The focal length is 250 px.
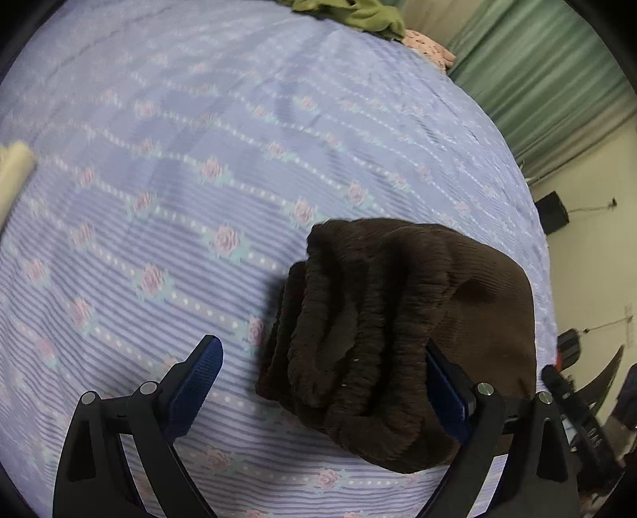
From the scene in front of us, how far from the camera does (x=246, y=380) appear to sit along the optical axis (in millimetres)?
147

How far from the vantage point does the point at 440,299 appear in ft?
0.295

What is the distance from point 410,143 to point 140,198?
334mm

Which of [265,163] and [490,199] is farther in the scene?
[490,199]

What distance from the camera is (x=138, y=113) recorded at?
17.2 centimetres

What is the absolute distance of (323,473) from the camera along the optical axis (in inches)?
5.60

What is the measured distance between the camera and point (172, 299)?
0.146m

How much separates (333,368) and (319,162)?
189 mm

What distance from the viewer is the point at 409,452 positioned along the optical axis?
0.281 feet

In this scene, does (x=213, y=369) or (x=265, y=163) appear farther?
(x=265, y=163)

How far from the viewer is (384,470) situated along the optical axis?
156 mm

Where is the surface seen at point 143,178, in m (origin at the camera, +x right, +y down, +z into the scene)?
(-0.147, -0.079, 0.161)

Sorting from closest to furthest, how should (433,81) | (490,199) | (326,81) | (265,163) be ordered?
1. (265,163)
2. (326,81)
3. (490,199)
4. (433,81)

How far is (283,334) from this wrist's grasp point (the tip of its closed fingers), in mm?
19

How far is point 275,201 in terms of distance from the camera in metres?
0.192

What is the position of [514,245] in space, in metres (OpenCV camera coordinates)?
(0.395, -0.051, 0.366)

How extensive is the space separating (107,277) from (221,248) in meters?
0.095

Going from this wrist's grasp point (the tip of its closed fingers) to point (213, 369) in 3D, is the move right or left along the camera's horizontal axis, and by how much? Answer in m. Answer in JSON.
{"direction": "left", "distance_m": 0.046}

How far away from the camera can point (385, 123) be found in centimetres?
29.0

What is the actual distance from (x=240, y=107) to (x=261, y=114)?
2.6 cm

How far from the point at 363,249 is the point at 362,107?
0.279 m

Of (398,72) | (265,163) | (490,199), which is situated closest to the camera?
(265,163)

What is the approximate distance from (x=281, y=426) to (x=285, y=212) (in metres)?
0.162

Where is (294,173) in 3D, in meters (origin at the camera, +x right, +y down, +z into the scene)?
(-0.019, -0.088, 0.208)

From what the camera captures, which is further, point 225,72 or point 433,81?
point 433,81

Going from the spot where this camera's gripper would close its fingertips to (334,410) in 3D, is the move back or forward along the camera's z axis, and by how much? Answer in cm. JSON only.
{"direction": "back", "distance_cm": 3.5}

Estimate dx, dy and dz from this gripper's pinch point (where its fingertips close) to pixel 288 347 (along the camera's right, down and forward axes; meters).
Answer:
(-0.015, 0.008, 0.002)
